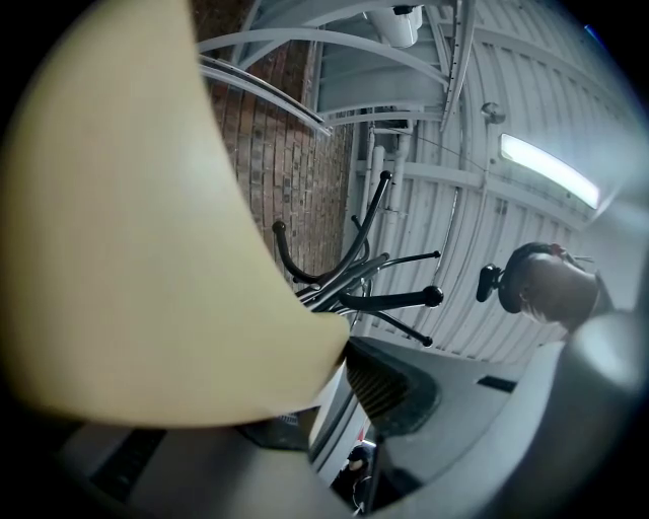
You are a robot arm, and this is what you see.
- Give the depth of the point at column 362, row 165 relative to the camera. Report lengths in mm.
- About 1340 millimeters
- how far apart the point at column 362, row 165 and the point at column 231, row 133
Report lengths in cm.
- About 126.1 centimeters
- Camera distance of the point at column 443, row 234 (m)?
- About 1.322 meters
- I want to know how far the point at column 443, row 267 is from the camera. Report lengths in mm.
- About 1389 millimeters
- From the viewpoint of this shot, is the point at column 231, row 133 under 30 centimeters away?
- Nope
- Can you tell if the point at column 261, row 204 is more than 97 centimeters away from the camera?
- Nope
